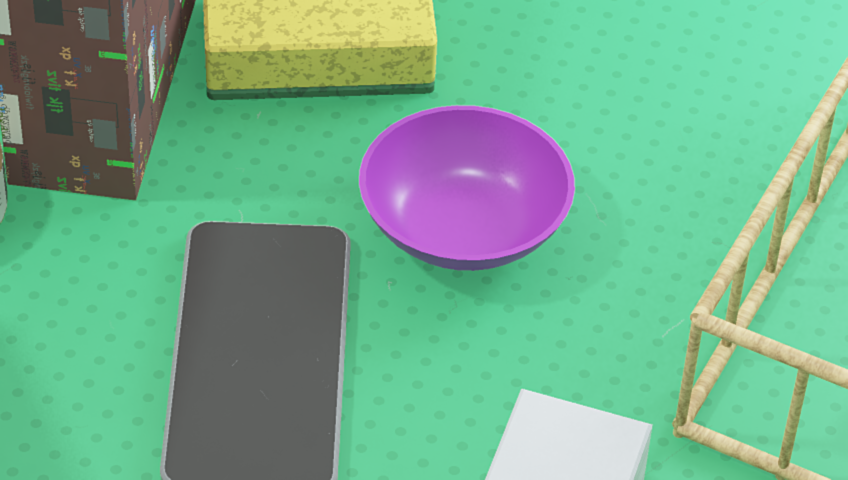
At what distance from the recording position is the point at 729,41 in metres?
1.292

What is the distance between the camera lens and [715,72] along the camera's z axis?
1.276 metres

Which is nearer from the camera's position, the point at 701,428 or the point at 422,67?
the point at 701,428

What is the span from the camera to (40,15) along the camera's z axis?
1.125 meters

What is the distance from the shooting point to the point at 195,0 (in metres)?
1.296

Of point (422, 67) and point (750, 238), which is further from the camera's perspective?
point (422, 67)

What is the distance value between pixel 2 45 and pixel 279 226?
0.149 metres

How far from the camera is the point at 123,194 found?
120.0cm

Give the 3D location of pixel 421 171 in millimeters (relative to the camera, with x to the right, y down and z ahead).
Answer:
(-1, -32, 1211)

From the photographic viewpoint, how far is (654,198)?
121.6cm

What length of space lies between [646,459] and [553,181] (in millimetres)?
168

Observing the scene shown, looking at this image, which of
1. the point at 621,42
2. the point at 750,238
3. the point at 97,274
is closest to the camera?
the point at 750,238

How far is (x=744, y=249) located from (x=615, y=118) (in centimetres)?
17.8

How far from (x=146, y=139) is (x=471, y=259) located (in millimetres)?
172

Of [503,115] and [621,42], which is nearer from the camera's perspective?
[503,115]

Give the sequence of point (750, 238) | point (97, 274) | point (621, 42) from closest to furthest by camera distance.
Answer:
point (750, 238), point (97, 274), point (621, 42)

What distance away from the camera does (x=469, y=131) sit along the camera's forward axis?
1214mm

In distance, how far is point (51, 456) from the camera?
3.608 feet

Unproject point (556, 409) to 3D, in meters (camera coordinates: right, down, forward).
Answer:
(0.054, 0.069, 1.067)

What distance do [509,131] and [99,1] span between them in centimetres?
20.9

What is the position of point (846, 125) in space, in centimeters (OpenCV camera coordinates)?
(20.3, -5.5, 125.4)

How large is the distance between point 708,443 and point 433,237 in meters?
0.166

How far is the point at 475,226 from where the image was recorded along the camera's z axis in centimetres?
119.4
